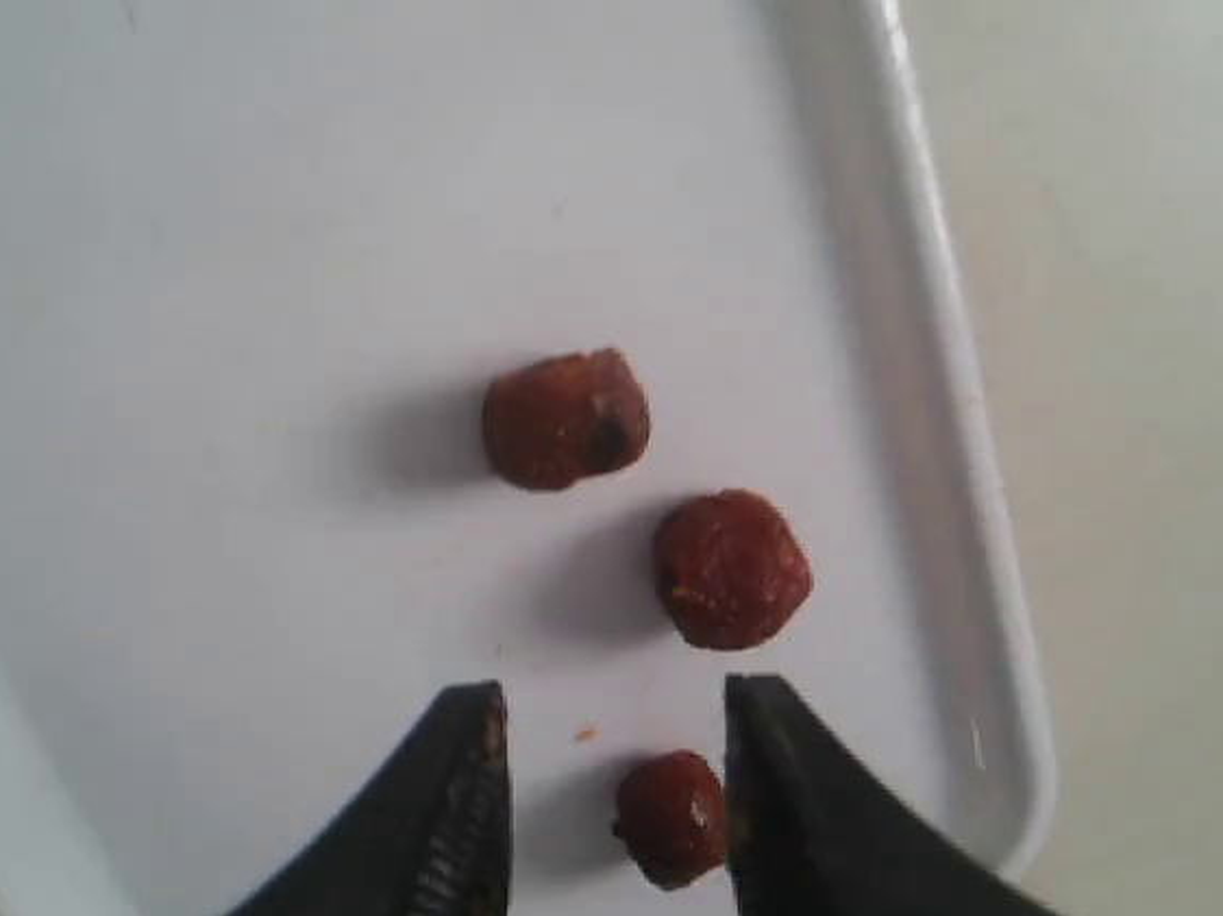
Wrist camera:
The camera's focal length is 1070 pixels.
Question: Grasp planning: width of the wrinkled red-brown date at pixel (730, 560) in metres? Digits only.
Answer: 0.025

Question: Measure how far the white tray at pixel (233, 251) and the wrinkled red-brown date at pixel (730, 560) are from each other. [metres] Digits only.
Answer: 0.094

